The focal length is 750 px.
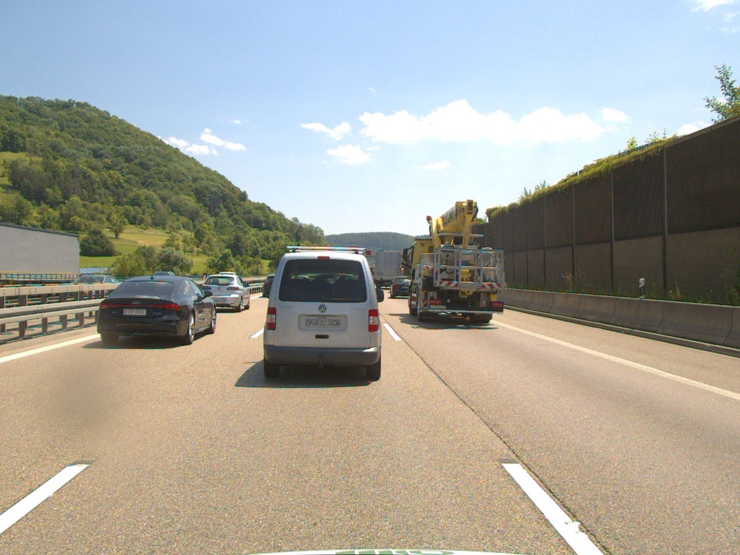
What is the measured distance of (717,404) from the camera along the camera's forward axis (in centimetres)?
916

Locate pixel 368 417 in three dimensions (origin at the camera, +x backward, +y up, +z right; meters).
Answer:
(-8.00, -1.43, -0.01)

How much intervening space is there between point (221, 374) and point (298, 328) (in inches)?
71.1

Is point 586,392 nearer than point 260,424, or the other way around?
point 260,424

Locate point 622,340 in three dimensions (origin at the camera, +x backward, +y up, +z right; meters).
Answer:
(-18.42, -1.47, 6.17)

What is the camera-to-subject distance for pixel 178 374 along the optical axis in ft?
36.6

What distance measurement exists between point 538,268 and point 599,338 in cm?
2215

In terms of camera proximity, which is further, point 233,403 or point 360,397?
point 360,397

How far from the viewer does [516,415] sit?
325 inches

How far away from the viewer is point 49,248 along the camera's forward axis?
46485 mm

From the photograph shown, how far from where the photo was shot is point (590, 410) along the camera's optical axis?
873 centimetres

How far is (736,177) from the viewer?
19867 mm

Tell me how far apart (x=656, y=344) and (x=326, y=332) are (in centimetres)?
1051

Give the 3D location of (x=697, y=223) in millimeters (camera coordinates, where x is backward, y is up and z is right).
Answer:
(-22106, 1508, 9605)

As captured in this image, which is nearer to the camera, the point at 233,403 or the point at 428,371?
the point at 233,403

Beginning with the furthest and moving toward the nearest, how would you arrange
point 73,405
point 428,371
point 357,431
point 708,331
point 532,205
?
1. point 532,205
2. point 708,331
3. point 428,371
4. point 73,405
5. point 357,431

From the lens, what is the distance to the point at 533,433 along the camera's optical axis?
7313 millimetres

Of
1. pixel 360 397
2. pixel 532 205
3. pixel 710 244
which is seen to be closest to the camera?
pixel 360 397

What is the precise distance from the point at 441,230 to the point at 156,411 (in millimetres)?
21026

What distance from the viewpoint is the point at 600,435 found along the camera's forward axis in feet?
23.9

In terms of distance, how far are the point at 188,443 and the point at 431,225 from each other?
23.1 meters

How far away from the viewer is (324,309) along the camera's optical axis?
10.0 m

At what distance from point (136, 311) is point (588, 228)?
22569 millimetres
